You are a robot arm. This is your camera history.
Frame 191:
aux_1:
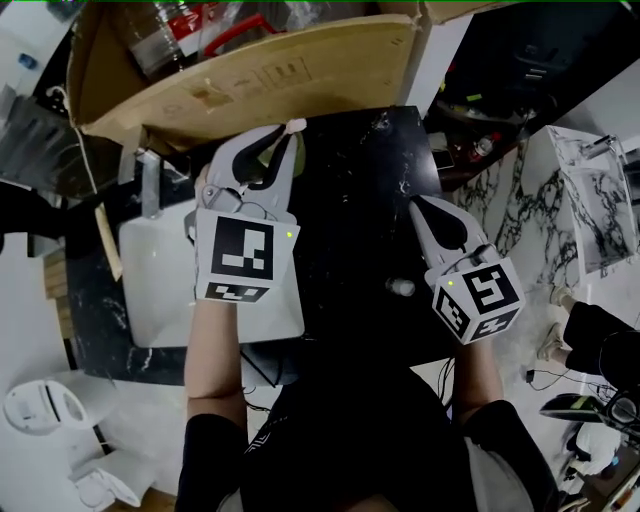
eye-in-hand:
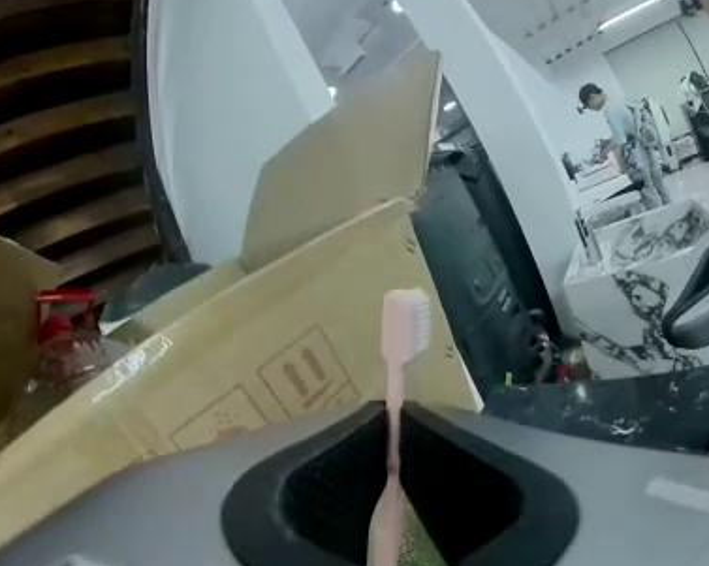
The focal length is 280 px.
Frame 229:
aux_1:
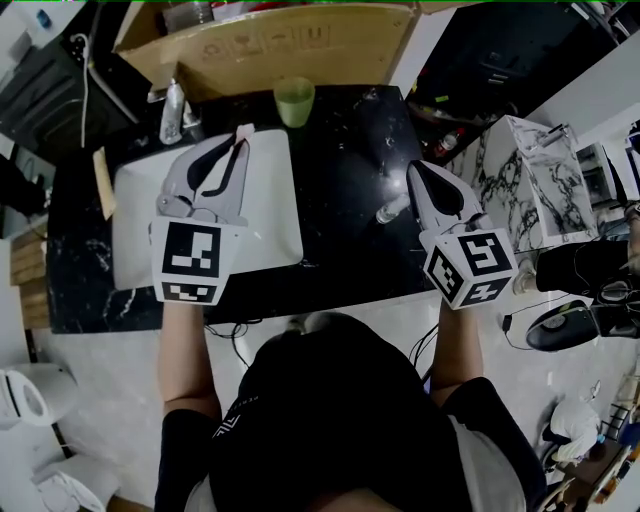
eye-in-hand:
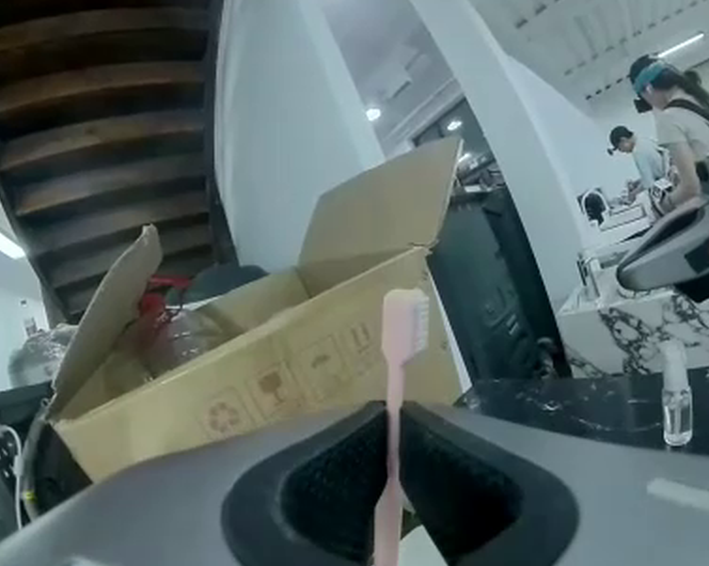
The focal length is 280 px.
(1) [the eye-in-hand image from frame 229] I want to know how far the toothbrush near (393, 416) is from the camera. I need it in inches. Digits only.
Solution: 4.3
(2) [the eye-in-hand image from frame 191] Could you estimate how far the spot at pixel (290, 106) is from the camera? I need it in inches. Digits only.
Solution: 21.8
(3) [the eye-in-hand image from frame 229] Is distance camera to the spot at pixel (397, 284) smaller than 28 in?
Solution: yep
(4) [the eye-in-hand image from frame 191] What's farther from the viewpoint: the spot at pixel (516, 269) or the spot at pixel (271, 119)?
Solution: spot at pixel (516, 269)
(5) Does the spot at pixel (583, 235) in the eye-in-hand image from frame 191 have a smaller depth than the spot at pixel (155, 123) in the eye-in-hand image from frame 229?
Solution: yep
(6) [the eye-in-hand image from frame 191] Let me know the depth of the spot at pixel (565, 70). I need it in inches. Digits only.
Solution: 126.7
